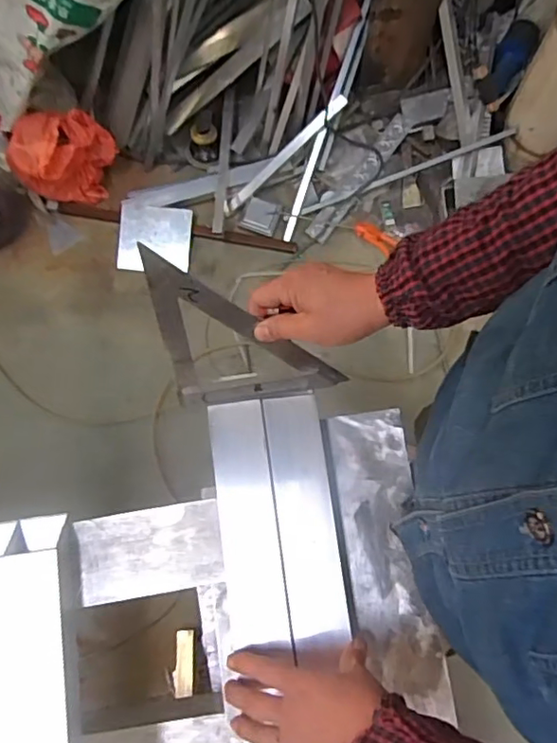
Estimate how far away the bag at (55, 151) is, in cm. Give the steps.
Edges: (5, 153), (118, 153)
Physical size: about 29.5 cm
Apparent size = 118 - 5 = 113 px
Focal length: about 570 px
Distance = focal length * physical size / apparent size = 570 * 29.5 / 113 = 148.8 cm
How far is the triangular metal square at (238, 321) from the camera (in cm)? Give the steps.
Edges: (137, 246), (345, 380)
Physical size: about 26.8 cm
Apparent size = sqrt((345 - 137)^2 + (380 - 246)^2) = 247 px
Distance = focal length * physical size / apparent size = 570 * 26.8 / 247 = 61.8 cm
